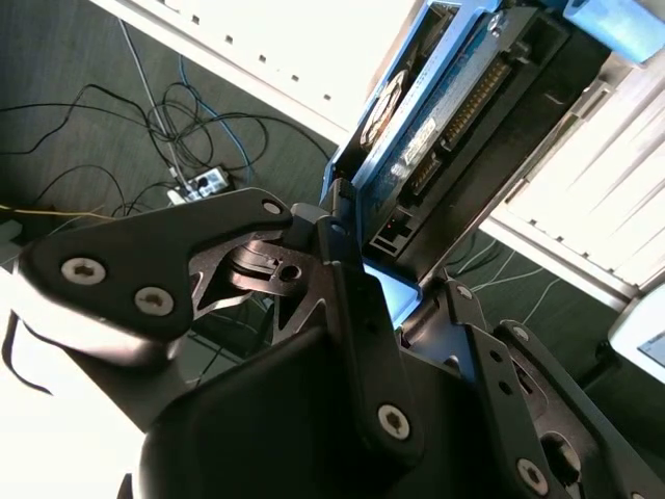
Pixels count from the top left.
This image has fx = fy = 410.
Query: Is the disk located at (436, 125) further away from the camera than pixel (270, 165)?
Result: nope
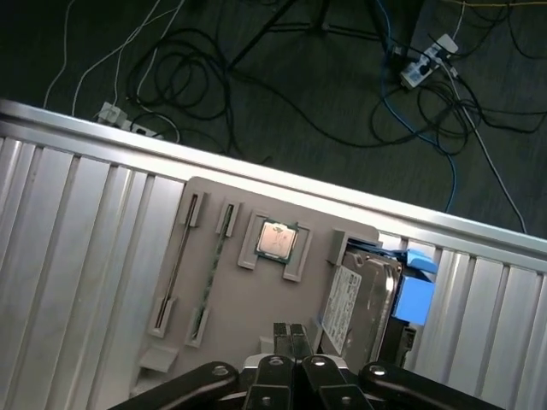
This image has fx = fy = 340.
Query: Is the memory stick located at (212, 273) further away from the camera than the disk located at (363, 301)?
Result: yep
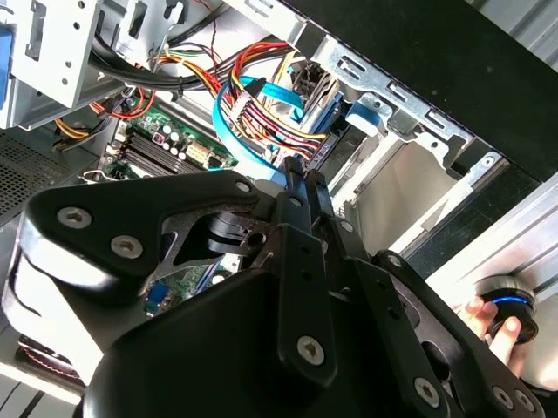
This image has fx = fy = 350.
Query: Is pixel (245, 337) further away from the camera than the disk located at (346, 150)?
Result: nope
